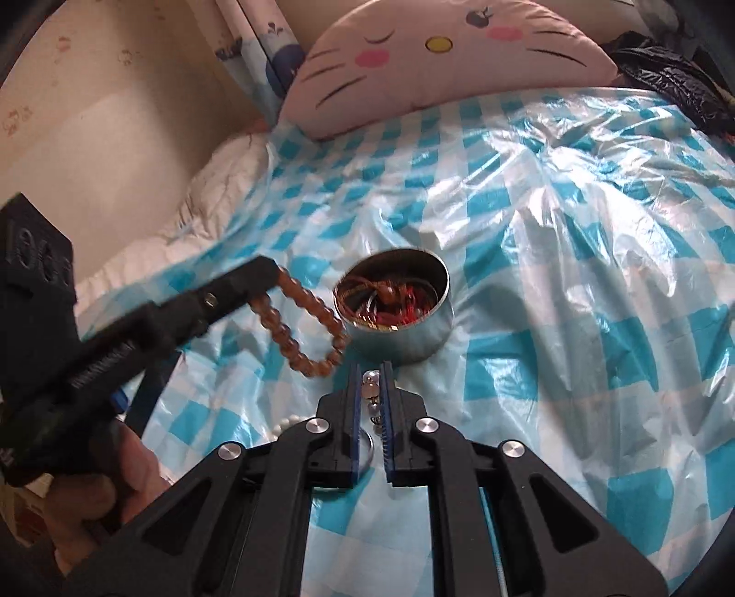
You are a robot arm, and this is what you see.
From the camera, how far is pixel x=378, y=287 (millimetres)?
260 millimetres
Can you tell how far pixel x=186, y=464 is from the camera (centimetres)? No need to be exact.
22 centimetres
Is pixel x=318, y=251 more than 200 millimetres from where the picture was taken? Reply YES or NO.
YES
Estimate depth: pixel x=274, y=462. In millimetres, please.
62 millimetres
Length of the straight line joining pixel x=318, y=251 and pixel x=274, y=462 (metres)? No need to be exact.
0.33 metres
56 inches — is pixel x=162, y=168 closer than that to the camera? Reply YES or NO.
YES
